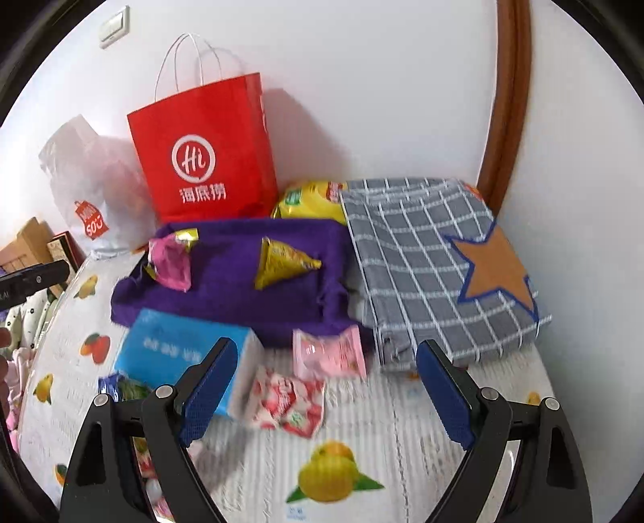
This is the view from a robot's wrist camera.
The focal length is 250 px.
(1) Which of these is closer to the viewer: pixel x=188, y=223 or pixel x=455, y=388?
Solution: pixel x=455, y=388
(2) Quick one: depth of pixel x=387, y=263 (centimeters)? Digits only.
Solution: 29.8
(3) Figure out the depth difference between pixel x=348, y=424 and the closer pixel x=469, y=402
In centimeters, please. Digits only.
Solution: 14.3
(4) At what distance from the camera does pixel x=209, y=226 appear (centimeters)? Digits only.
Solution: 39.7
